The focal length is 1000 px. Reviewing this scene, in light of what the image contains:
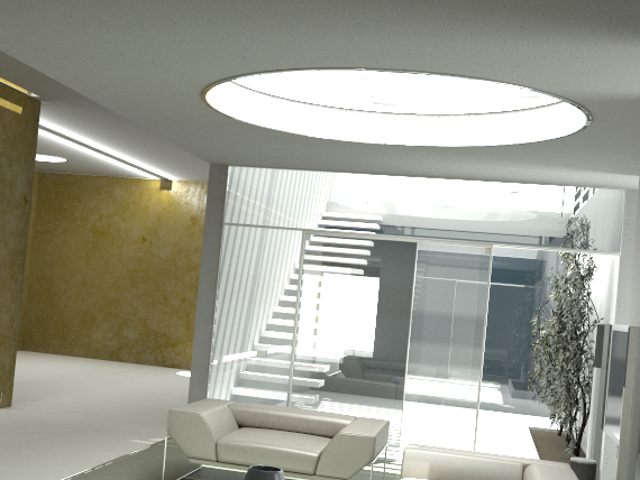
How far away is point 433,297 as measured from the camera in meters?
9.44

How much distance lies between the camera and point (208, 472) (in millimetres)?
7798

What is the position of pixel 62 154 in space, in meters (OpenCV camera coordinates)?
(-3.95, -1.32, 15.03)

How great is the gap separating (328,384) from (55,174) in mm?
9958

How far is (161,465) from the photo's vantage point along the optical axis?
310 inches

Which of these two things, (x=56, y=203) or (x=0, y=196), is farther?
(x=56, y=203)

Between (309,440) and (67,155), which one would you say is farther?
(67,155)

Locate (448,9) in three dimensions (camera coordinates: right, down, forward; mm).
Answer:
(526, -952, 4214)

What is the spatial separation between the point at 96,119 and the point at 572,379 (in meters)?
5.97

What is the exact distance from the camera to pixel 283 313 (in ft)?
31.8

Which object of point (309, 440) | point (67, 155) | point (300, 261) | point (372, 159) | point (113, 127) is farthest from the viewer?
point (67, 155)

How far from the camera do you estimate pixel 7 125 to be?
983cm

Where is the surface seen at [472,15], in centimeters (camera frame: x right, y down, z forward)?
(63, -94, 427)

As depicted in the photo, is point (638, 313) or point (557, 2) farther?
point (638, 313)

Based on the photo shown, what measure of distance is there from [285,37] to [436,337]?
16.7 feet

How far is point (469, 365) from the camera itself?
934cm

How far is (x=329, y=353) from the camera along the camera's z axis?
9.56 meters

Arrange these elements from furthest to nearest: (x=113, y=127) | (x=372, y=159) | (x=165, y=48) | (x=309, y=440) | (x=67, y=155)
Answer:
(x=67, y=155) > (x=113, y=127) > (x=372, y=159) > (x=309, y=440) > (x=165, y=48)

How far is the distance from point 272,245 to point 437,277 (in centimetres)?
162

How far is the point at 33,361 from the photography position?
51.7 ft

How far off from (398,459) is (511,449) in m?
2.26

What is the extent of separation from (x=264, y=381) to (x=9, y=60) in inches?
152

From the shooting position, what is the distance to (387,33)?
15.2 feet
